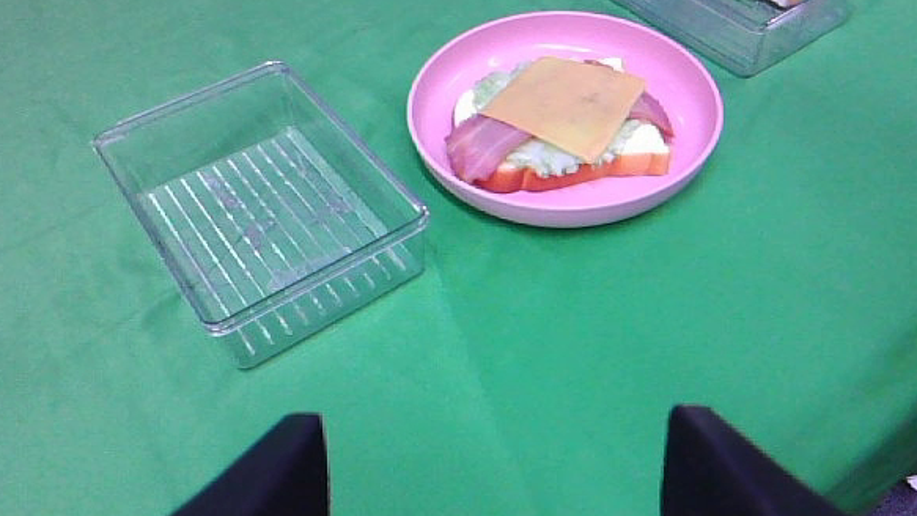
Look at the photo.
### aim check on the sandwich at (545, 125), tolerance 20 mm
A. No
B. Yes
A.

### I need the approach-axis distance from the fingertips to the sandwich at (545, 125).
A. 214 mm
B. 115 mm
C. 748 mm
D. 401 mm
D.

